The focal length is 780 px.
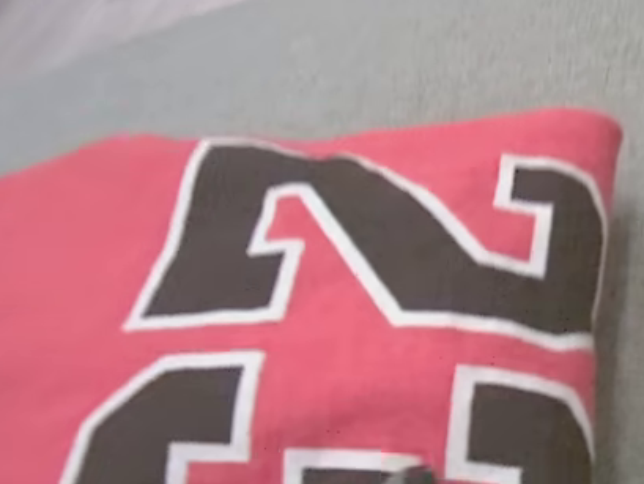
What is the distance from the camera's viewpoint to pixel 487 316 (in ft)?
0.368

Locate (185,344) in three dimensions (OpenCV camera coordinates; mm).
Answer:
(-20, 16, 128)

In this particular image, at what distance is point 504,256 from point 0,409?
0.085 m

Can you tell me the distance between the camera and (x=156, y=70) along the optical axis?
347 millimetres

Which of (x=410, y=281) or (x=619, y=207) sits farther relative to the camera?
(x=619, y=207)

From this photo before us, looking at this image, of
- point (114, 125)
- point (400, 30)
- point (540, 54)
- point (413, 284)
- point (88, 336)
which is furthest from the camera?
point (114, 125)

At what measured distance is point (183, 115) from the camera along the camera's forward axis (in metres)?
0.296

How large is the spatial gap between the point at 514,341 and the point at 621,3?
137mm

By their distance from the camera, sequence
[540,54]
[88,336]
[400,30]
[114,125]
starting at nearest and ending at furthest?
[88,336] → [540,54] → [400,30] → [114,125]

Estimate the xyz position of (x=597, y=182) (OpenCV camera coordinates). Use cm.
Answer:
(4.7, -1.2, 13.6)

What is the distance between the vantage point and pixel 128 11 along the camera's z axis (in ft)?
5.830

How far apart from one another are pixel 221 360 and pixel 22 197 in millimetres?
82

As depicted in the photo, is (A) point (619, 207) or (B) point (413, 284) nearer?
(B) point (413, 284)

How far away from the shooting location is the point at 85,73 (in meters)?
0.394

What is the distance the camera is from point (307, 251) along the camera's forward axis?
0.427 feet

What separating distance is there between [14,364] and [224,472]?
52 millimetres

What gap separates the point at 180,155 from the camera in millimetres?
162

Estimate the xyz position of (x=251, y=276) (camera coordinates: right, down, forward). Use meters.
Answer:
(-0.010, 0.006, 0.132)

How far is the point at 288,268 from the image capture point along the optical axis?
0.425 ft

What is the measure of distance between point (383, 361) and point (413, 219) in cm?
2.7

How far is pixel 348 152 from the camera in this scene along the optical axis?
15.5 cm

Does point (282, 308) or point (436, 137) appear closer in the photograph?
point (282, 308)
